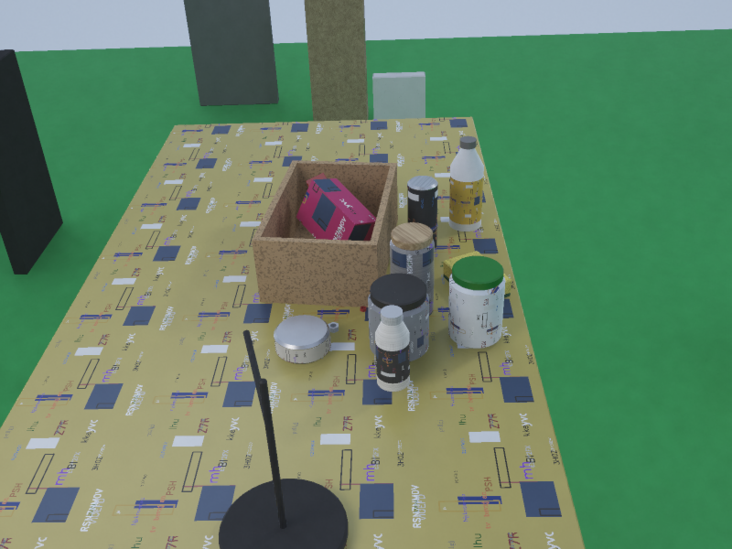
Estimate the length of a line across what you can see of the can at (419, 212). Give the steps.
Physical size ≈ 5.1 cm
Edge pixels: (407, 212), (436, 212)
Apparent size = 436 − 407 = 29 px
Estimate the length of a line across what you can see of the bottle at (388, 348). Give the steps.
Physical size ≈ 4.6 cm
Edge pixels: (375, 348), (409, 348)
Apparent size = 409 − 375 = 34 px
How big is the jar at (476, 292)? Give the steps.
Physical size ≈ 13.7 cm
Edge pixels: (474, 348), (478, 256)
Apparent size = √((478 − 474)² + (348 − 256)²) = 92 px
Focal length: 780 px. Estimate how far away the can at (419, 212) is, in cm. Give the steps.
Distance from the camera = focal length × physical size ÷ apparent size = 780 × 5.1 ÷ 29 = 137.2 cm
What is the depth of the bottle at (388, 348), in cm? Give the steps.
Distance from the camera = focal length × physical size ÷ apparent size = 780 × 4.6 ÷ 34 = 105.5 cm
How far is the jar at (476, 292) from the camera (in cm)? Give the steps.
Distance from the camera = focal length × physical size ÷ apparent size = 780 × 13.7 ÷ 92 = 116.2 cm
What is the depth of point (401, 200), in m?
1.588
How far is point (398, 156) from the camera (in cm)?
177.1
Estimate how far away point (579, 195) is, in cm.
348.2
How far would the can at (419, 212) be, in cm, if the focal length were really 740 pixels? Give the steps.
Distance from the camera = focal length × physical size ÷ apparent size = 740 × 5.1 ÷ 29 = 130.1 cm
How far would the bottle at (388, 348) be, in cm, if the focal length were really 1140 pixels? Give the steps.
Distance from the camera = focal length × physical size ÷ apparent size = 1140 × 4.6 ÷ 34 = 154.2 cm
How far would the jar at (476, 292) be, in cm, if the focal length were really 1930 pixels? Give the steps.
Distance from the camera = focal length × physical size ÷ apparent size = 1930 × 13.7 ÷ 92 = 287.4 cm
